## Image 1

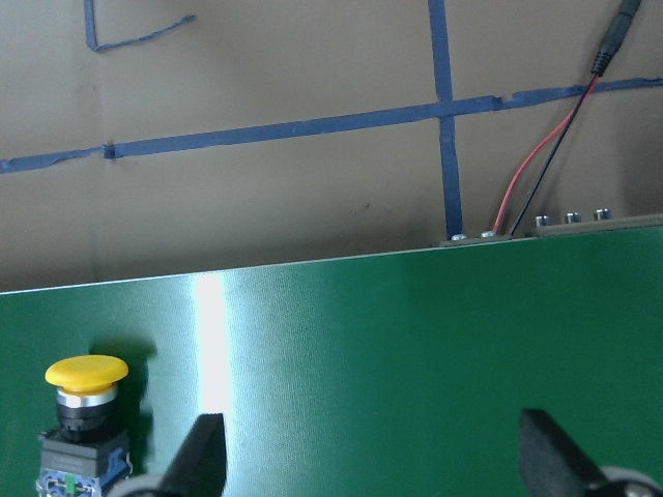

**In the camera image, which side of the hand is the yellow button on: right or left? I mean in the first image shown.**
left

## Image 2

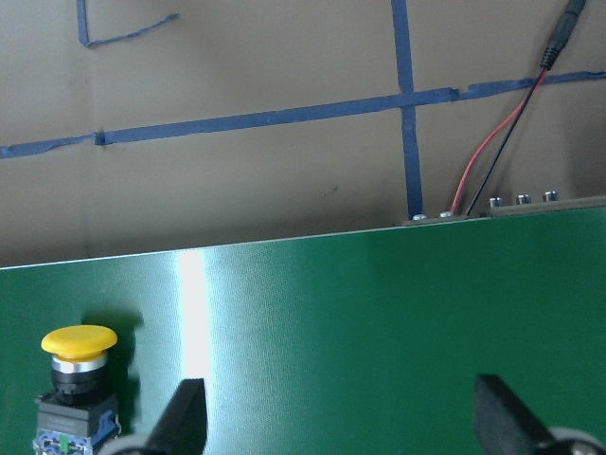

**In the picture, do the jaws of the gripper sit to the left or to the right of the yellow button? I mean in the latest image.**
right

